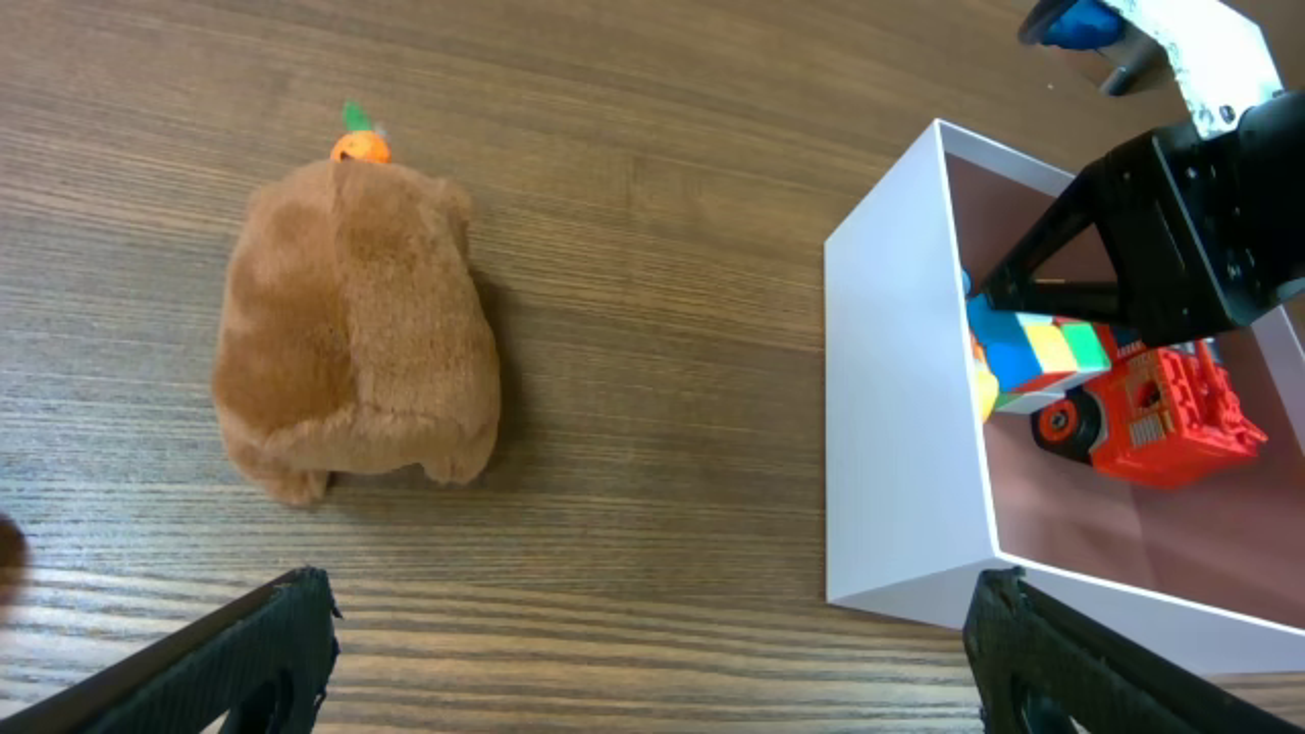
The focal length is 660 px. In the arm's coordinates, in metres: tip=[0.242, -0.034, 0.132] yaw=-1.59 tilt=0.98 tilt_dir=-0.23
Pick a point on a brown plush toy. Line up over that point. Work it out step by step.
Brown plush toy: pixel (355, 374)
Going straight down, the gripper lands at: (511, 667)
Offset right in the picture ≈ -0.057 m
Offset up in the picture ≈ 0.064 m
Picture right, in the arm's axes = (cos(yaw), sin(yaw)) = (cos(-1.59), sin(-1.59)) = (-0.019, -1.000)
Picture up, in the arm's axes = (-sin(yaw), cos(yaw)) = (1.000, -0.019)
Move = offset right × picture right + offset up × picture up = -0.057 × (-0.019, -1.000) + 0.064 × (1.000, -0.019) = (0.065, 0.056) m
New position = tip + move = (0.242, -0.034) + (0.065, 0.056) = (0.307, 0.022) m
Distance to move = √(0.065² + 0.056²) = 0.086 m
Lined up to begin with (within 0.02 m)? 0.086 ≥ 0.02, so no
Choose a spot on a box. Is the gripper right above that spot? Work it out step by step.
Box: pixel (953, 502)
Going straight down, the gripper lands at: (511, 667)
Offset right in the picture ≈ 0.123 m
Offset up in the picture ≈ 0.047 m
Picture right, in the arm's axes = (cos(yaw), sin(yaw)) = (cos(-1.59), sin(-1.59)) = (-0.019, -1.000)
Picture up, in the arm's axes = (-sin(yaw), cos(yaw)) = (1.000, -0.019)
Move = offset right × picture right + offset up × picture up = 0.123 × (-0.019, -1.000) + 0.047 × (1.000, -0.019) = (0.045, -0.124) m
New position = tip + move = (0.242, -0.034) + (0.045, -0.124) = (0.287, -0.158) m
Distance to move = √(0.045² + (-0.124)²) = 0.132 m
Lined up (within 0.02 m)? 0.132 ≥ 0.02, so no
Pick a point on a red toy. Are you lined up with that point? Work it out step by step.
Red toy: pixel (1153, 425)
Going straight down, the gripper lands at: (511, 667)
Offset right in the picture ≈ 0.264 m
Offset up in the picture ≈ 0.103 m
Picture right, in the arm's axes = (cos(yaw), sin(yaw)) = (cos(-1.59), sin(-1.59)) = (-0.019, -1.000)
Picture up, in the arm's axes = (-sin(yaw), cos(yaw)) = (1.000, -0.019)
Move = offset right × picture right + offset up × picture up = 0.264 × (-0.019, -1.000) + 0.103 × (1.000, -0.019) = (0.098, -0.266) m
New position = tip + move = (0.242, -0.034) + (0.098, -0.266) = (0.340, -0.300) m
Distance to move = √(0.098² + (-0.266)²) = 0.283 m
Lined up (within 0.02 m)? 0.283 ≥ 0.02, so no
